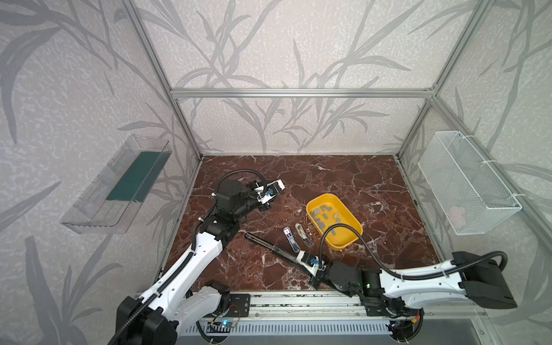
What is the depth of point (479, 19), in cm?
73.8
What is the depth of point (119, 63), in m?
0.705
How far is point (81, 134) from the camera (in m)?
0.575
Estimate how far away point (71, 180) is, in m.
0.554
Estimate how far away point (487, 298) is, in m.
0.427
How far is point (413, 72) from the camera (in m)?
0.919
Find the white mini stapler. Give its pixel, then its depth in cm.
(302, 233), 90.7 cm
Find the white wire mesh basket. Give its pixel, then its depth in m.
(483, 206), 0.609 m
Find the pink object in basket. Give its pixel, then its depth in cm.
(457, 214), 74.5 cm
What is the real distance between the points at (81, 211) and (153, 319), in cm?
41.1
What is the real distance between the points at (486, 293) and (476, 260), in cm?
7.1
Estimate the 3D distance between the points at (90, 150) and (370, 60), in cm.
102.6
